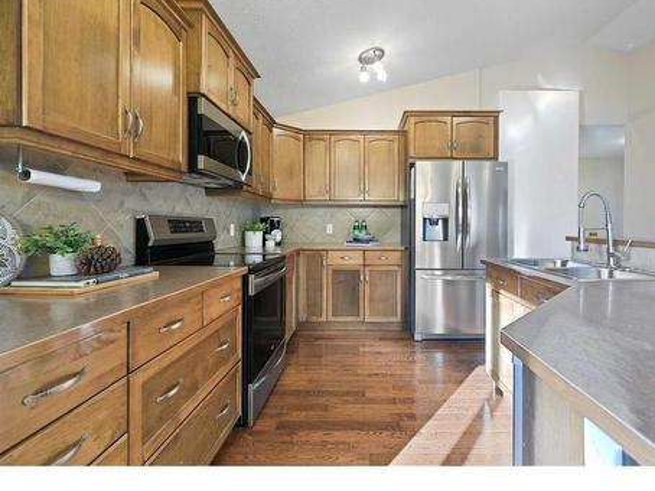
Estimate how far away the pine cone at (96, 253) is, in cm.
131.2
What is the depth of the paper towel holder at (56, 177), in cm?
125.2
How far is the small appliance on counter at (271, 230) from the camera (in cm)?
392.2
